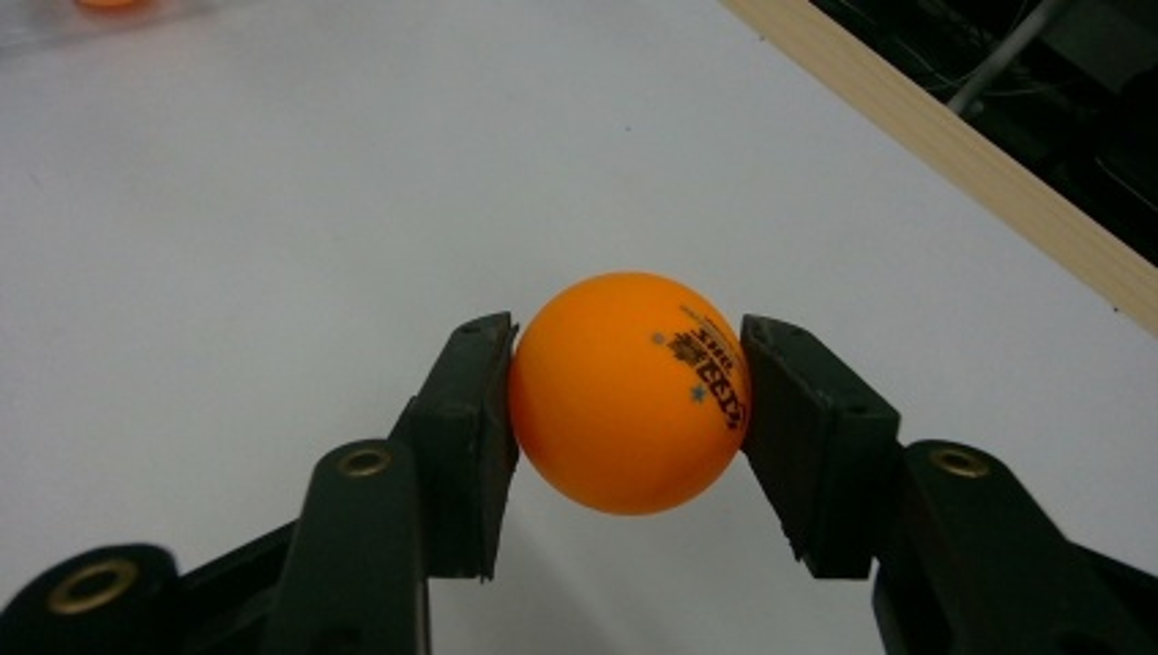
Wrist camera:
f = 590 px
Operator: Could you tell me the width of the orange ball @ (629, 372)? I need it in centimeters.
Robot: 3.5 centimeters
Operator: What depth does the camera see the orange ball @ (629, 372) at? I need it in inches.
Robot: 3.1 inches
